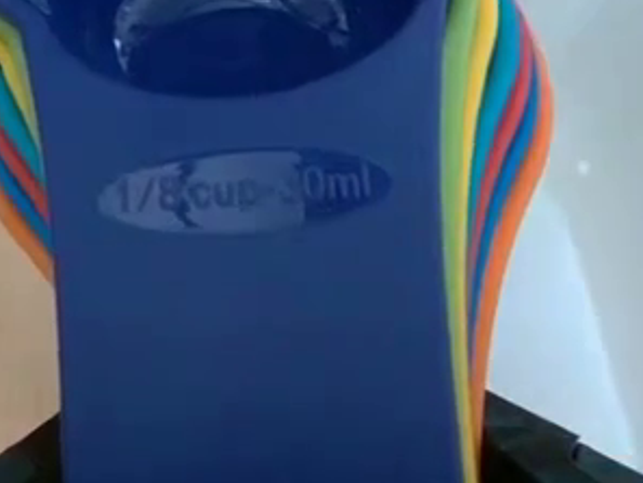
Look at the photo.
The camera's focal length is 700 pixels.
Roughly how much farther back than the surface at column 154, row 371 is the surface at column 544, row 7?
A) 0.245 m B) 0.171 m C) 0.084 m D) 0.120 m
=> B) 0.171 m
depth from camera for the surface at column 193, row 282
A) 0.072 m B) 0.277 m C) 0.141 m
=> A) 0.072 m
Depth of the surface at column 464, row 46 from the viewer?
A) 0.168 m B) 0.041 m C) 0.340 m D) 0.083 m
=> D) 0.083 m
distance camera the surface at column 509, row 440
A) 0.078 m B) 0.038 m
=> A) 0.078 m
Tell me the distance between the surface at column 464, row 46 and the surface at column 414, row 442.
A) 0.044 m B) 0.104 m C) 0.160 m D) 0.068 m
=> A) 0.044 m
